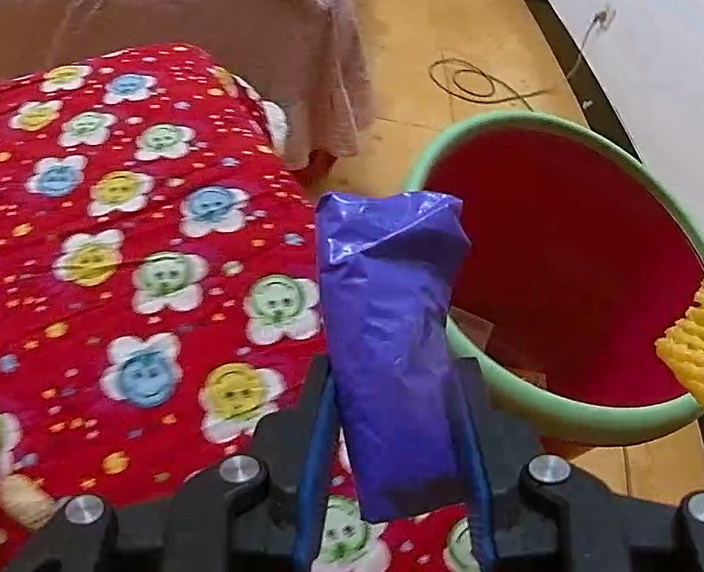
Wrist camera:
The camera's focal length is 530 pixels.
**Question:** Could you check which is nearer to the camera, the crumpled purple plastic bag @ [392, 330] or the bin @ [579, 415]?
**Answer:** the crumpled purple plastic bag

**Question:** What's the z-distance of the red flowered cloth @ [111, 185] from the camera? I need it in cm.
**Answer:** approx. 28 cm

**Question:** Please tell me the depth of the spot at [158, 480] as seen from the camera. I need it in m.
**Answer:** approx. 0.20 m

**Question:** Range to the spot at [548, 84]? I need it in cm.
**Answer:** approx. 164 cm

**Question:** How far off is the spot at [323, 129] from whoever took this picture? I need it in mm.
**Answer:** approx. 906 mm

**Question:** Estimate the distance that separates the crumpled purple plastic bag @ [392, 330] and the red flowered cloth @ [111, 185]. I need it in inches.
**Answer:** approx. 9 in

